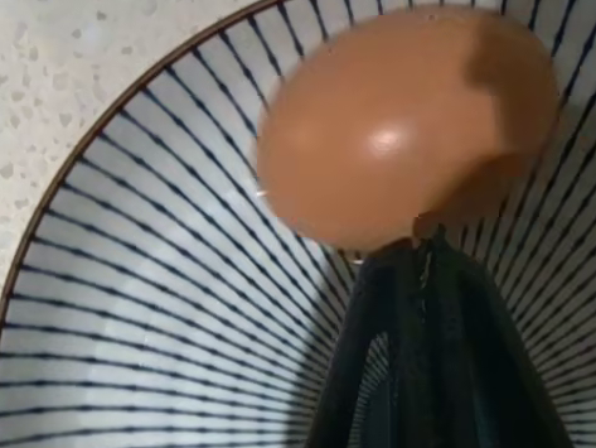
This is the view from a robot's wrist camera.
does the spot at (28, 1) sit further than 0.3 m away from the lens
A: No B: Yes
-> A
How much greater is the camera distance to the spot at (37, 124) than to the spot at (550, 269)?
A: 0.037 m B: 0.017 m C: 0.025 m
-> A
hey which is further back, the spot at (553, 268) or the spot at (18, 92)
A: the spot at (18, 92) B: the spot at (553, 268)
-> A
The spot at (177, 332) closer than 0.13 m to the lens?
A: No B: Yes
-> A
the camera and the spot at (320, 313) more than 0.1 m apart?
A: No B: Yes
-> B
